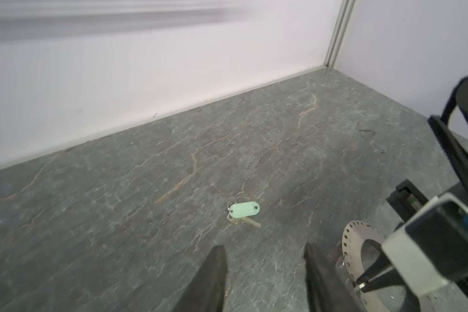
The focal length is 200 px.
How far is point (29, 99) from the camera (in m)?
0.34
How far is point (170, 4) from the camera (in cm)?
39.9
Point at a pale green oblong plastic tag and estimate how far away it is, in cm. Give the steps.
Position in the image: (246, 208)
Endpoints: (228, 212), (259, 207)
Size in pixels = √((259 - 228)² + (212 - 207)²) = 31 px
True size ≈ 5.0 cm
Depth = focal length × true size / size in pixels = 200 × 5.0 / 31 = 32.3 cm
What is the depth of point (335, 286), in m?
0.07
